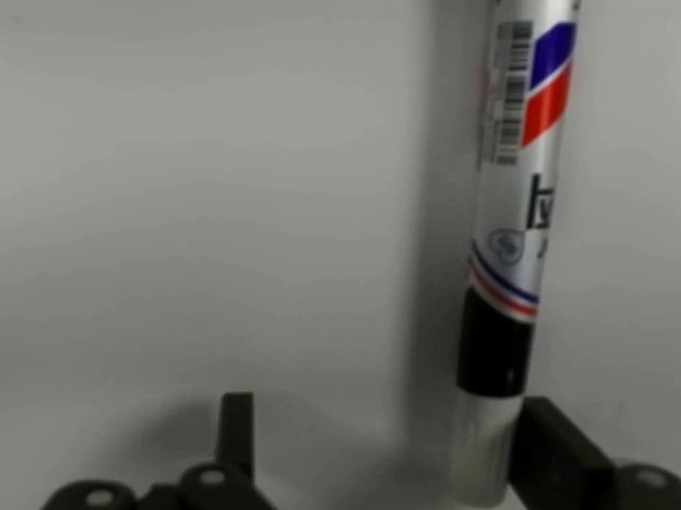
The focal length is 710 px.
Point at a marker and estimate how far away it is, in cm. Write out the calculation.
Pixel: (517, 208)
Opposite edges: (469, 246), (544, 255)
Size in the image = √((544 − 469)² + (255 − 246)²) = 76 px
Real size ≈ 1.4 cm
Depth = focal length × real size / size in the image = 710 × 1.4 / 76 = 13.1 cm
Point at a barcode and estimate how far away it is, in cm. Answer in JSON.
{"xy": [511, 91], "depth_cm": 13.2}
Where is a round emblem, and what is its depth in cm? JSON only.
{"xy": [507, 246], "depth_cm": 14.0}
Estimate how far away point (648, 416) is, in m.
0.166
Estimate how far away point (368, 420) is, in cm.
17.3
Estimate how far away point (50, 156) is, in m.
0.158
